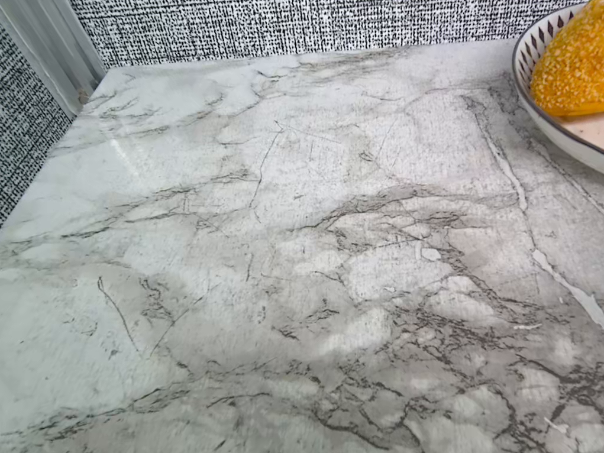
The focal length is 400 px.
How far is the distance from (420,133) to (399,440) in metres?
0.192

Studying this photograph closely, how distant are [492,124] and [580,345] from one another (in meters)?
0.158

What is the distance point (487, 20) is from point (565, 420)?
337 millimetres

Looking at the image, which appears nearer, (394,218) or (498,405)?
(498,405)

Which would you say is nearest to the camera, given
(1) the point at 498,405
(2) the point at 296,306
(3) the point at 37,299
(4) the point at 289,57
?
(1) the point at 498,405

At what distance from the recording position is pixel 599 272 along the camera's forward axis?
18.4 cm

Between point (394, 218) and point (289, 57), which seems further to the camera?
point (289, 57)

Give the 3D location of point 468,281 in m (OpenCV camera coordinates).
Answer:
(0.088, 0.027, 0.197)

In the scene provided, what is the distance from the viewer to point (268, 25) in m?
0.394

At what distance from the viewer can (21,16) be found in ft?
1.344

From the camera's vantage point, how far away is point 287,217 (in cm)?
24.6

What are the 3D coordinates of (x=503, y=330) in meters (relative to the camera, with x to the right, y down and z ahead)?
(0.098, 0.048, 0.177)

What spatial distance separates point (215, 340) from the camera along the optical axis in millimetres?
205

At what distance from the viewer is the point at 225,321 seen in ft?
0.691

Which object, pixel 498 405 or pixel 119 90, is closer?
pixel 498 405

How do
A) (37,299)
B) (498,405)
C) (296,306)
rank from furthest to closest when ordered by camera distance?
(37,299) > (296,306) > (498,405)

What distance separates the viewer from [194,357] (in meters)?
0.201

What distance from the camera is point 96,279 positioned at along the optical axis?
0.800 ft

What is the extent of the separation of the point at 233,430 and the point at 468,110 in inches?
9.75

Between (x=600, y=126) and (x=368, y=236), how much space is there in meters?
0.172

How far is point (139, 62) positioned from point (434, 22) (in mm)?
288

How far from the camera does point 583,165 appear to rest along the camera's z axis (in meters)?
0.229

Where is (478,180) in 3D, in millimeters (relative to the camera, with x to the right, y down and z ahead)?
(112, -27, 237)
